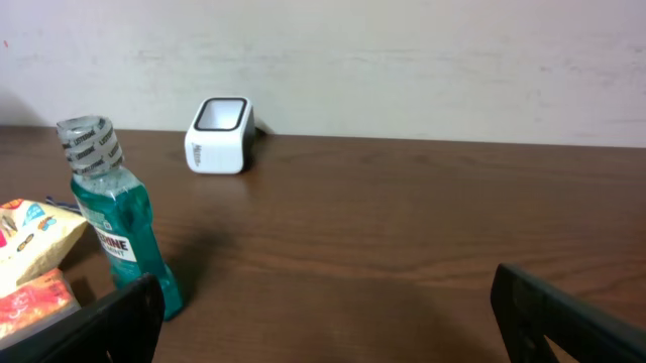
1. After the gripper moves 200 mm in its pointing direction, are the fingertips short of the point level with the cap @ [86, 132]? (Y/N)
N
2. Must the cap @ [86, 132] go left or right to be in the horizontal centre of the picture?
right
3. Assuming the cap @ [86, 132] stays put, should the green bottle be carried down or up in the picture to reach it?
up
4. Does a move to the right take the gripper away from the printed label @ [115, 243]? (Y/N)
Y
